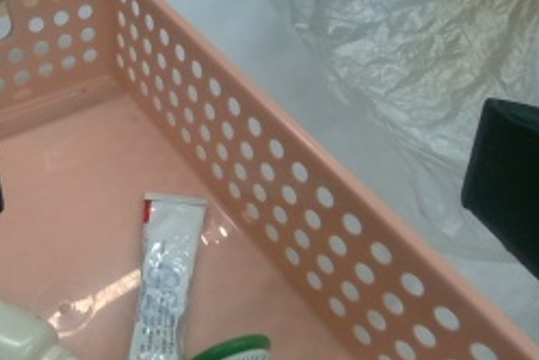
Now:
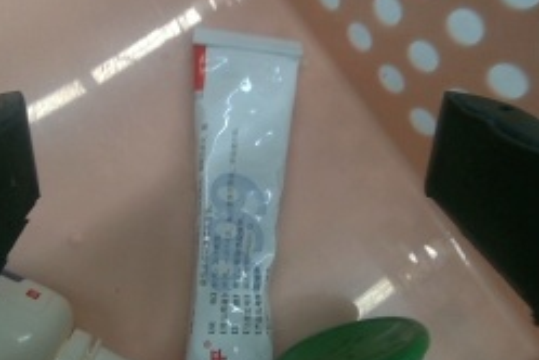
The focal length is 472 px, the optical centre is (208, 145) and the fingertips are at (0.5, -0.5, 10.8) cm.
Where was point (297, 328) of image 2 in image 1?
[196, 350]
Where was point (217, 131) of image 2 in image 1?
[154, 241]
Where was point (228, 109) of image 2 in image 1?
[161, 230]
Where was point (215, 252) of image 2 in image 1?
[147, 304]
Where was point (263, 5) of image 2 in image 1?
[188, 182]
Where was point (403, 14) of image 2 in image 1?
[246, 172]
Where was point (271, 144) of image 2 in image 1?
[186, 247]
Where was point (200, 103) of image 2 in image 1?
[145, 229]
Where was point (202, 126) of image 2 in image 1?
[145, 240]
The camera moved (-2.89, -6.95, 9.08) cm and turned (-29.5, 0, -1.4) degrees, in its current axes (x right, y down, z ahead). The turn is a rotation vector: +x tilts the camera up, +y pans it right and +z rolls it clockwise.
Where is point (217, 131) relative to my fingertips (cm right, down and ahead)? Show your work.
Same point in image 1: (154, 241)
Lens distortion: small
Corrected for the turn = (154, 241) rotated by (29.5, 0, 1.4) degrees = (153, -10)
Parallax in y = -10 - 131 = -141 px
Pixels from centre = -10 - 145 = -155 px
Depth = (focal length * move down - pixels from centre * move ahead) / parallax = (472 * (-6.95) - (-155) * 9.08) / (-141) = (-3280.4 - (-1407.4)) / (-141) = -1873 / (-141) = 13.3 cm
Right of the camera = (x - centre x) * depth / focal length = (217 - 208) * 13.3 / 472 = 0.3 cm
Down from the camera = (y - centre y) * depth / focal length = (131 - 145) * 13.3 / 472 = -0.4 cm
From the fingertips = (right, down, depth) - fingertips = (0.3, -0.4, 13.3) - (0.5, -0.5, 10.8) = (-0.2, 0.1, 2.5) cm
Would closing now pinch that exact spot? no
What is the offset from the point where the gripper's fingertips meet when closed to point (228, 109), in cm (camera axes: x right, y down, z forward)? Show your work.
Same point in image 1: (161, 230)
Lens distortion: small
Corrected for the turn = (161, 230) rotated by (29.5, 0, 1.4) degrees = (160, -21)
Parallax in y = -21 - 109 = -130 px
Pixels from centre = -21 - 145 = -166 px
Depth = (focal length * move down - pixels from centre * move ahead) / parallax = (472 * (-6.95) - (-166) * 9.08) / (-130) = (-3280.4 - (-1507.28)) / (-130) = -1773.12 / (-130) = 13.6 cm
Right of the camera = (x - centre x) * depth / focal length = (228 - 208) * 13.6 / 472 = 0.6 cm
Down from the camera = (y - centre y) * depth / focal length = (109 - 145) * 13.6 / 472 = -1.0 cm
From the fingertips = (right, down, depth) - fingertips = (0.6, -1.0, 13.6) - (0.5, -0.5, 10.8) = (0.1, -0.5, 2.8) cm
Would closing now pinch that exact spot? no
